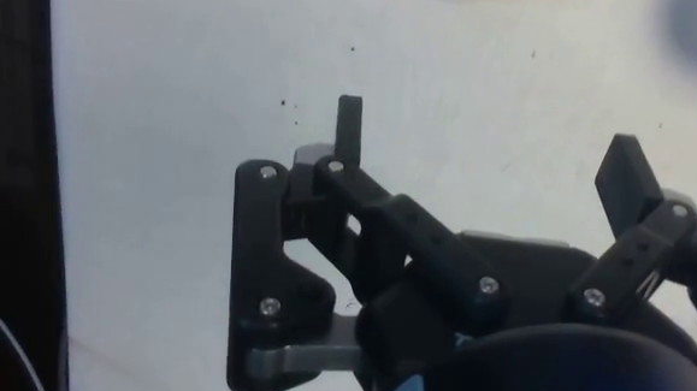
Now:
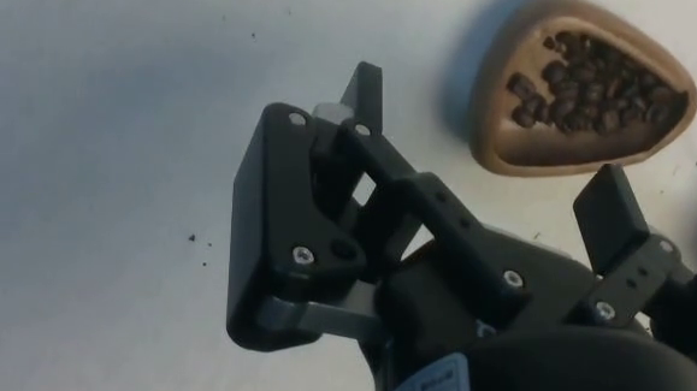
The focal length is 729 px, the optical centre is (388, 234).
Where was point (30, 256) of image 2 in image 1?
[184, 134]
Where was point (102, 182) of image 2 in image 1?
[216, 67]
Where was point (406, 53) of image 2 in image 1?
out of view
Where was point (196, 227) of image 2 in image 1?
[282, 93]
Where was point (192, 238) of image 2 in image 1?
[281, 102]
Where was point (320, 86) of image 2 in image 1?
out of view
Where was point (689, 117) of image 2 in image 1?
out of view
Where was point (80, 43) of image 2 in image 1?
out of view
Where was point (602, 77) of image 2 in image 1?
out of view
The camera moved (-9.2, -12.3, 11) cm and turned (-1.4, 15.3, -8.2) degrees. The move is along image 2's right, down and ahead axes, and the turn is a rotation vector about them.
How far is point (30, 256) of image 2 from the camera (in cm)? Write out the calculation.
Match in image 1: (184, 134)
Lens distortion: small
Without the rotation = (184, 134) rotated by (1.4, -15.3, 8.2) degrees = (-29, 56)
Disparity in y = 56 - 256 = -200 px
Pixels from centre = 56 - 234 = -178 px
Depth = (focal length × move down - pixels from centre × move ahead) / disparity = (729 × (-12.3) - (-178) × 11) / (-200) = (-8966.7 - (-1958)) / (-200) = -7008.7 / (-200) = 35.0 cm
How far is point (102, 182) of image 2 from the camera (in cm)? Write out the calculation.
Match in image 1: (216, 67)
Lens distortion: small
Without the rotation = (216, 67) rotated by (1.4, -15.3, 8.2) degrees = (21, -11)
Disparity in y = -11 - 182 = -193 px
Pixels from centre = -11 - 234 = -245 px
Depth = (focal length × move down - pixels from centre × move ahead) / disparity = (729 × (-12.3) - (-245) × 11) / (-193) = (-8966.7 - (-2695)) / (-193) = -6271.7 / (-193) = 32.5 cm
